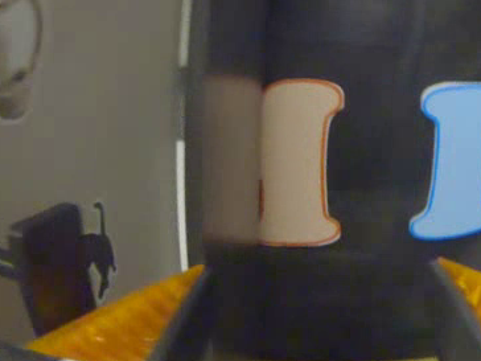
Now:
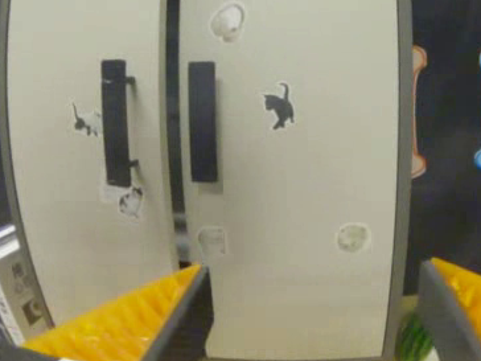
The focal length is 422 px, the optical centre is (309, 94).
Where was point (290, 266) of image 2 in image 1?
out of view
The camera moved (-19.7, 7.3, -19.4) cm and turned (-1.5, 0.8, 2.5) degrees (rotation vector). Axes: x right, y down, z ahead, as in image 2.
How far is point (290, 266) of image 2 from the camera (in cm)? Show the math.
Same point in image 1: out of view, so can't triangulate
Depth: about 48.0 cm
